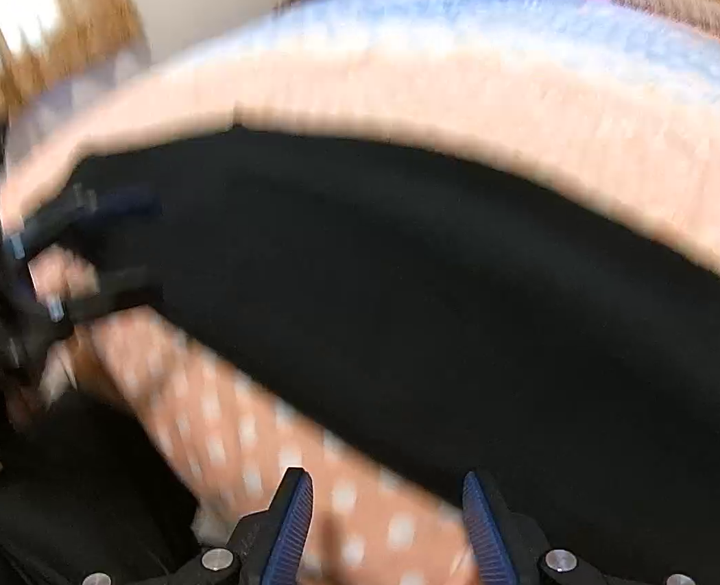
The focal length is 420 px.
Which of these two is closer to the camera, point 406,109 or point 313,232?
point 313,232

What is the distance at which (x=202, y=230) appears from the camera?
9.53 inches

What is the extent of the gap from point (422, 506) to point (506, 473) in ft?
0.10

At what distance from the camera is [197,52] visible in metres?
0.91

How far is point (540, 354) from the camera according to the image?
0.446ft

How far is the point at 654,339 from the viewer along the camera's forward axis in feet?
0.41

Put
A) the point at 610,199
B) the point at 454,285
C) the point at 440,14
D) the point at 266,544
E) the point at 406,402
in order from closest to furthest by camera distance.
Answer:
the point at 266,544 < the point at 406,402 < the point at 454,285 < the point at 610,199 < the point at 440,14

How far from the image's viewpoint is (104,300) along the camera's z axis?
6.48 inches

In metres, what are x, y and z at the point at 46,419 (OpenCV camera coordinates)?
(-0.294, 0.100, 0.301)

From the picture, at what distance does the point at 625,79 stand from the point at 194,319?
1.625ft

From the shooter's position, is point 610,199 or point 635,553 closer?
point 635,553

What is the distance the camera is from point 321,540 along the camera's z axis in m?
0.13

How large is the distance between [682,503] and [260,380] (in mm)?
166

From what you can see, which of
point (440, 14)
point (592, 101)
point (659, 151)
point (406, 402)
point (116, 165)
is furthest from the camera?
point (440, 14)

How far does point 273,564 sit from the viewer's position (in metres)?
0.07

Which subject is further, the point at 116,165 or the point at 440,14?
the point at 440,14

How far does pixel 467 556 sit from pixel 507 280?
102 millimetres

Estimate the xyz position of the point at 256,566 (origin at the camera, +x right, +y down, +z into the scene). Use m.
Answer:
(-0.021, 0.051, 0.066)

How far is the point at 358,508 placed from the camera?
13.2 cm

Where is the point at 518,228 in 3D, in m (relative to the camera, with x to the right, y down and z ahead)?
(0.067, -0.029, 0.172)

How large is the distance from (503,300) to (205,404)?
0.14 metres

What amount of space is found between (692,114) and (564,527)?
0.43 metres

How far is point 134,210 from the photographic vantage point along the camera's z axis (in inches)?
9.77
